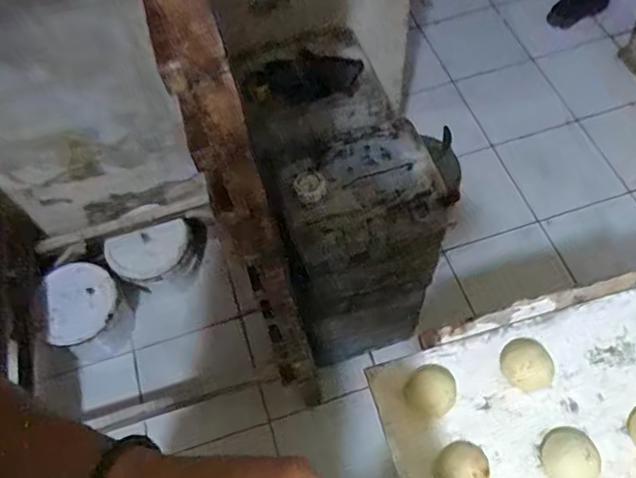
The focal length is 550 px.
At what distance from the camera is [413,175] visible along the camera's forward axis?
3.326ft

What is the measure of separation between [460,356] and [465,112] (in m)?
1.476

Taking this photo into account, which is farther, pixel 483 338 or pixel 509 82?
pixel 509 82

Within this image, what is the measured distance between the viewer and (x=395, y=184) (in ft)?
3.313

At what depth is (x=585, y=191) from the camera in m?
1.760

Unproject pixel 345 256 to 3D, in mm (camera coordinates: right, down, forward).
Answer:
(49, 30, 977)

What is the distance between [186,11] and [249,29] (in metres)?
0.819

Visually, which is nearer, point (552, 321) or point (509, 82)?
point (552, 321)

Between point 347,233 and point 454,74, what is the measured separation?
1323 mm

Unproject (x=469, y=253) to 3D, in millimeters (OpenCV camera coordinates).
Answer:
(453, 42, 1650)

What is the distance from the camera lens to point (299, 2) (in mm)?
1144

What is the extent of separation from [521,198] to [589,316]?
1180 millimetres

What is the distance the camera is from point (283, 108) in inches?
42.41

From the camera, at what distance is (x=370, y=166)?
1039mm

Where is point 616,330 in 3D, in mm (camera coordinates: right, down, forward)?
(346, 106, 638)

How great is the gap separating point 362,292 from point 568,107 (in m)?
1.236

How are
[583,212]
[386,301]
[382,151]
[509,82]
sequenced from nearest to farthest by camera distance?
1. [382,151]
2. [386,301]
3. [583,212]
4. [509,82]

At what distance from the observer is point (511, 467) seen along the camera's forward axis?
568 mm

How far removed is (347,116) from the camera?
1.107 m

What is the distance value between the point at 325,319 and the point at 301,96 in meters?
0.456

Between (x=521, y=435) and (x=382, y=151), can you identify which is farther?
(x=382, y=151)

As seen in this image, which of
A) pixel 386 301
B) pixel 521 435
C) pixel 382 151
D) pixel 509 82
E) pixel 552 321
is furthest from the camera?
pixel 509 82

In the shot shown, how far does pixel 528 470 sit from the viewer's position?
1.860 feet
